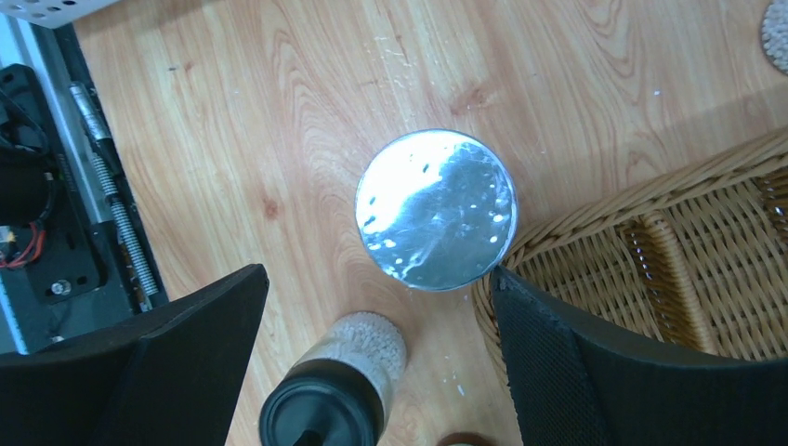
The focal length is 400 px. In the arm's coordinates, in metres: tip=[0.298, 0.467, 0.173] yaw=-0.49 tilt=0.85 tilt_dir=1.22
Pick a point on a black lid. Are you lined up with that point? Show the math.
Black lid: at (321, 408)
Where the gripper would land, going straight down: (374, 272)
Error right in the picture ≈ -0.034 m
Error up in the picture ≈ -0.074 m
Picture right, in the arm's axes = (cos(yaw), sin(yaw)) = (cos(-0.49), sin(-0.49)) = (0.882, -0.471)
Picture up, in the arm's axes = (-sin(yaw), cos(yaw)) = (0.471, 0.882)
Move = error right * picture right + error up * picture up = -0.034 * (0.882, -0.471) + (-0.074) * (0.471, 0.882) = (-0.065, -0.049) m
Target = tip + move = (0.298, 0.467) + (-0.065, -0.049) = (0.233, 0.418) m
Length of the move = sqrt((-0.065)^2 + (-0.049)^2) = 0.081 m
Lined up (within 0.02 m)? 0.081 >= 0.02, so no
